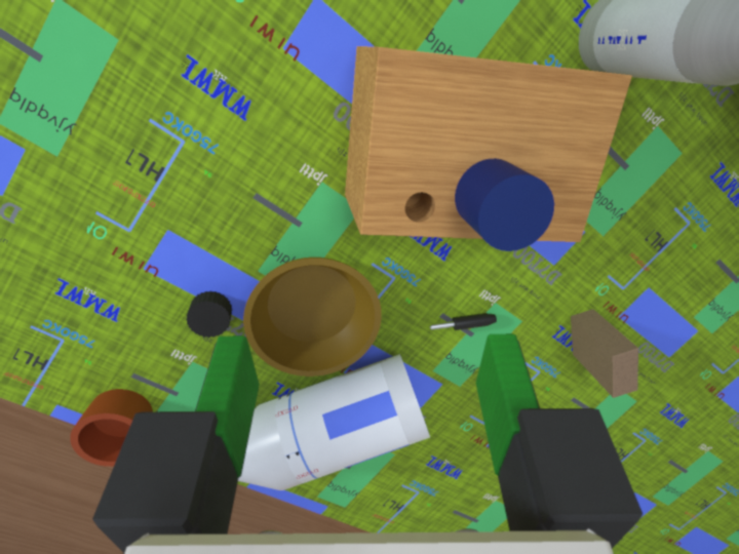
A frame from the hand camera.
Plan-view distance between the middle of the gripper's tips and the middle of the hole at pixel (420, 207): 44 millimeters
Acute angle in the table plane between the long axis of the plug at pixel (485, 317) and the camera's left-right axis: 3 deg
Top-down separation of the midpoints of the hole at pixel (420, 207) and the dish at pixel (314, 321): 102 millimeters
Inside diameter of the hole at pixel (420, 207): 15 millimeters
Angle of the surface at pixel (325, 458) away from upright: 86 deg
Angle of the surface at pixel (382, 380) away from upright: 15 deg
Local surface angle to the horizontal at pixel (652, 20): 90 deg
